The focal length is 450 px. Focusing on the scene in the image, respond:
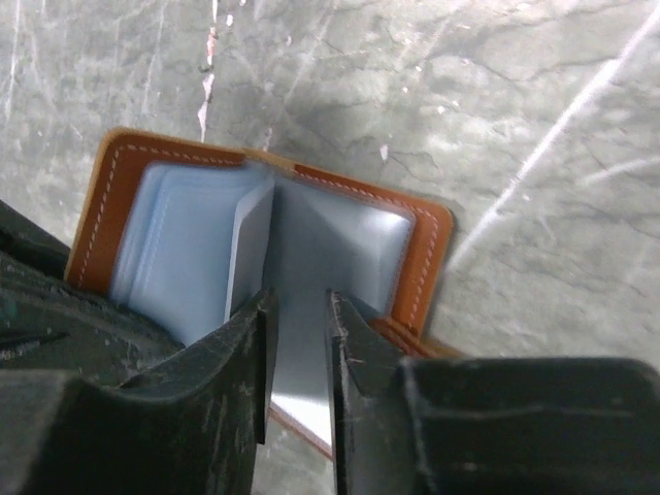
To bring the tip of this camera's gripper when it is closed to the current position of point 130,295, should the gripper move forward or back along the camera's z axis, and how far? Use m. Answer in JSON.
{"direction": "back", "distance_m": 0.025}

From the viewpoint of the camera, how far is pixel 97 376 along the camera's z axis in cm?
12.5

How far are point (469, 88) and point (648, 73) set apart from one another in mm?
39

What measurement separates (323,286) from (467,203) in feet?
0.179

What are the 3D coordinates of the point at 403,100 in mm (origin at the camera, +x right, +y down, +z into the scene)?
(22, -43, 132)

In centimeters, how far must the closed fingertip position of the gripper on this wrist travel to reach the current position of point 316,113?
6.3

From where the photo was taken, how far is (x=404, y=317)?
0.140 metres

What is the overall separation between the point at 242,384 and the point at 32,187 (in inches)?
10.63

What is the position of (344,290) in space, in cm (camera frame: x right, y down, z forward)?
(0.5, 1.4, 14.8)

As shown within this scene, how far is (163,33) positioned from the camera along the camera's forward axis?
0.187 meters

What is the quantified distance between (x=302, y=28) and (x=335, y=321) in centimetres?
9.8

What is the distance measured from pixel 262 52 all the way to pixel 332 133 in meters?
0.042

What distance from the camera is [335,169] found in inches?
5.89

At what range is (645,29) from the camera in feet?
0.321

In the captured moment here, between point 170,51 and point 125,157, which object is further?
point 170,51

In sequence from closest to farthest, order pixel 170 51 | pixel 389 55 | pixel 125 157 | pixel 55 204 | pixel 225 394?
pixel 225 394, pixel 125 157, pixel 389 55, pixel 170 51, pixel 55 204

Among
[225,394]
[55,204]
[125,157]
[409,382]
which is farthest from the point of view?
[55,204]

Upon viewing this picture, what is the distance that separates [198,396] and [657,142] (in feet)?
0.355

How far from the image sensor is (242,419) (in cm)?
9.5

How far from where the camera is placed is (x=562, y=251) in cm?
11.5

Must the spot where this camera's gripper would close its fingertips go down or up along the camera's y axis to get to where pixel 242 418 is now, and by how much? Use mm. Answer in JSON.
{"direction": "down", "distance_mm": 19}

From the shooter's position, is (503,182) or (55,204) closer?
(503,182)

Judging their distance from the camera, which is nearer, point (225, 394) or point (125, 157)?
point (225, 394)

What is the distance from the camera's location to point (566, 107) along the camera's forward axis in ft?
0.357

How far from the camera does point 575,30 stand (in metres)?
0.105

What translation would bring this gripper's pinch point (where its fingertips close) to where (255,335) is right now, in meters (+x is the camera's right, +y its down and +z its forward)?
(-0.009, 0.005, -0.035)

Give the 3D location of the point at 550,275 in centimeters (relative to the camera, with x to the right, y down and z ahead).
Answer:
(5.7, 0.7, 11.8)
